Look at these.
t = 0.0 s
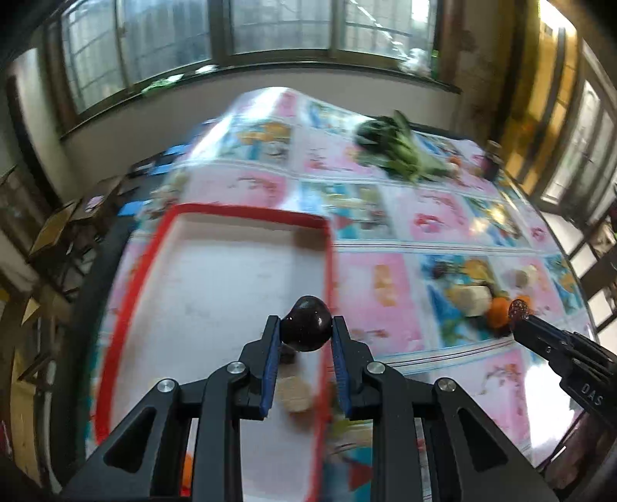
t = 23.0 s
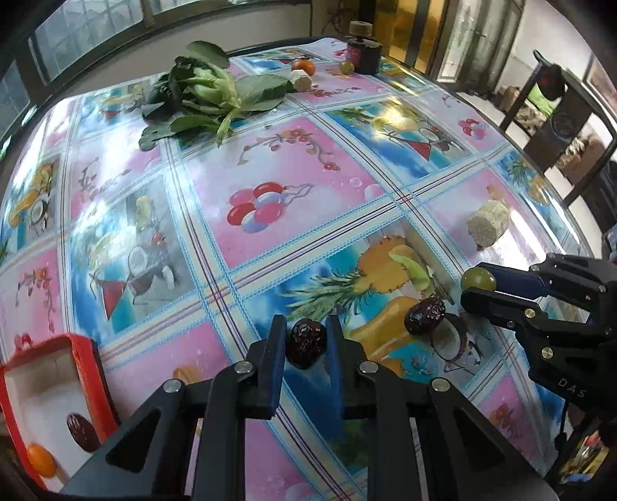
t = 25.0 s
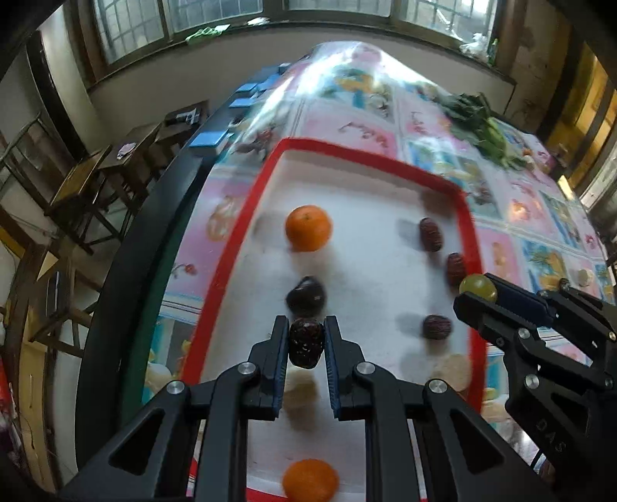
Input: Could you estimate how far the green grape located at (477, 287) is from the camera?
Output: 4.3 inches
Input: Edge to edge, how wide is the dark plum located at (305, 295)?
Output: 1.2 inches
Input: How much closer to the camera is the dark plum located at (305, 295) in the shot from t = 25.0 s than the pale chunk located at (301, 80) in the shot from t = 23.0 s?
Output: 2.8 inches
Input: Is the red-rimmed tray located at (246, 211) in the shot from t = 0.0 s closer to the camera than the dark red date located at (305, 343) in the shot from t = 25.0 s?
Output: No
